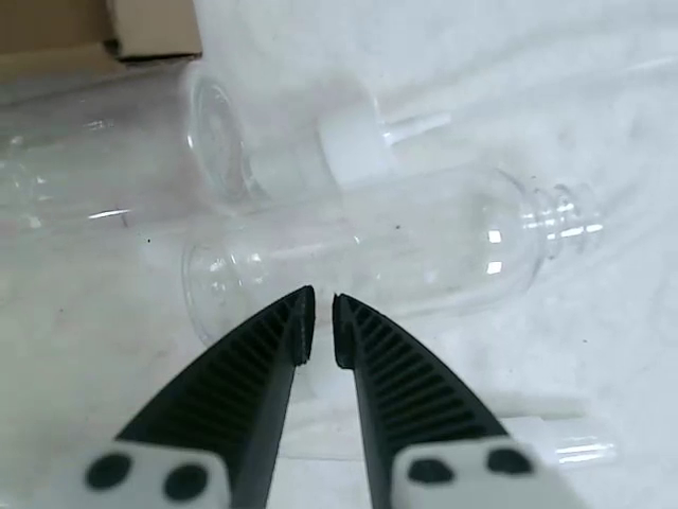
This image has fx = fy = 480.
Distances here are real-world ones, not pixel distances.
Going straight from the point at (535, 341) to the point at (525, 28) covers 10.2 centimetres.
Along the optical axis, the point at (50, 345) is offset behind the point at (525, 28) by 4.0 centimetres.
Measured in 3D, the distance from the point at (54, 401) to the point at (185, 314) is 6.6 centimetres.
